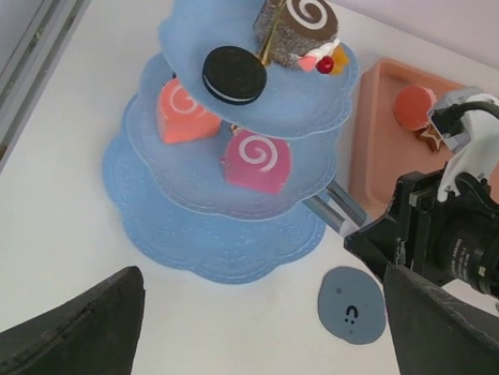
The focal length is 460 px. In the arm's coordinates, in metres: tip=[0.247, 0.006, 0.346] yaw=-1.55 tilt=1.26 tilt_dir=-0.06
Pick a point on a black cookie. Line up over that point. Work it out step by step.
Black cookie: pixel (233, 69)
Spot straight below the gripper: (183, 360)
Gap right in the picture ≈ 0.007 m
Gap up in the picture ≈ 0.182 m
Picture right, in the arm's axes = (cos(yaw), sin(yaw)) = (cos(-1.55), sin(-1.55)) = (0.021, -1.000)
Picture up, in the arm's axes = (-sin(yaw), cos(yaw)) = (1.000, 0.021)
Move = gap right × picture right + gap up × picture up = 0.007 × (0.021, -1.000) + 0.182 × (1.000, 0.021) = (0.182, -0.003) m
Goal = tip + move = (0.247, 0.006) + (0.182, -0.003) = (0.429, 0.003) m
Distance to move = √(0.182² + (-0.003)²) = 0.182 m
Lined up before moving (within 0.02 m)? 0.182 ≥ 0.02, so no
